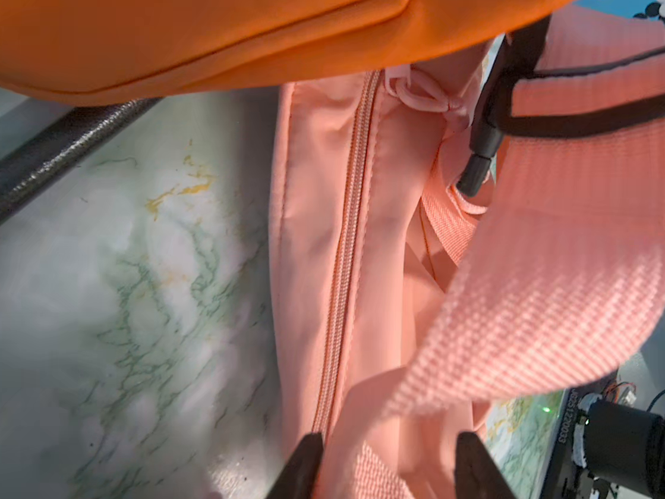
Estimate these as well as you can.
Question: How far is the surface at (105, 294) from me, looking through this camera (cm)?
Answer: I'd estimate 15.9 cm.

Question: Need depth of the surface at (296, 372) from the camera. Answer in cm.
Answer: It's 18.1 cm away.

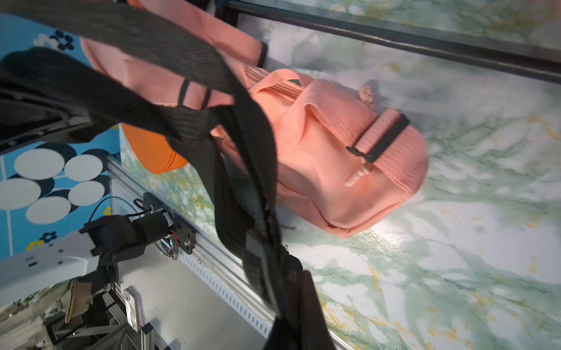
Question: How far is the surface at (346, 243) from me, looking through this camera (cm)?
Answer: I'd estimate 27.1 cm.

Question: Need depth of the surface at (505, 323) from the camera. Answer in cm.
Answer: It's 20.7 cm away.

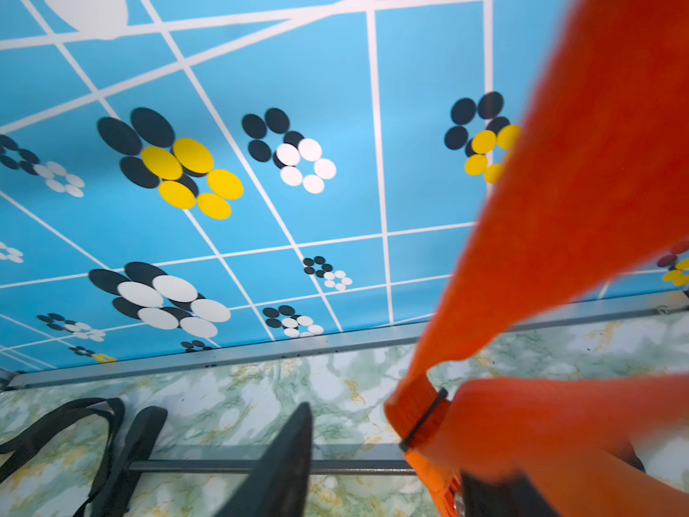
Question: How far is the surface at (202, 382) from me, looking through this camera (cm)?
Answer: I'd estimate 47.6 cm.

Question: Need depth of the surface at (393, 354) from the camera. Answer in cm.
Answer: It's 39.7 cm away.

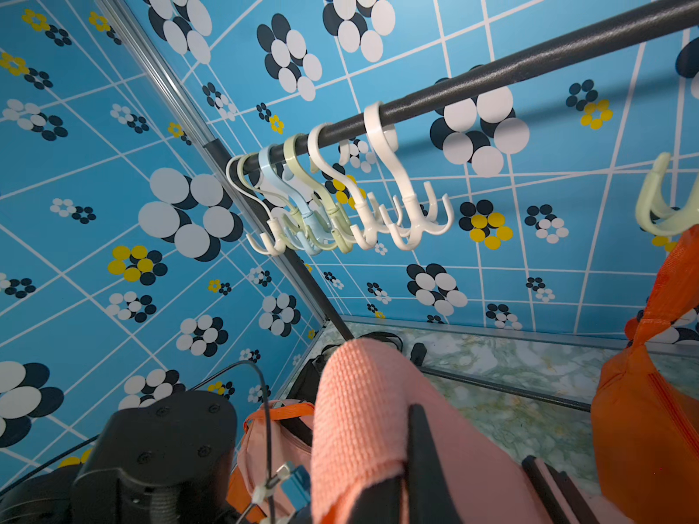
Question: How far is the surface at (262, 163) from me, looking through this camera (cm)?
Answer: I'd estimate 33.3 cm.

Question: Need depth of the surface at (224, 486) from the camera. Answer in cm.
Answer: It's 20.8 cm away.

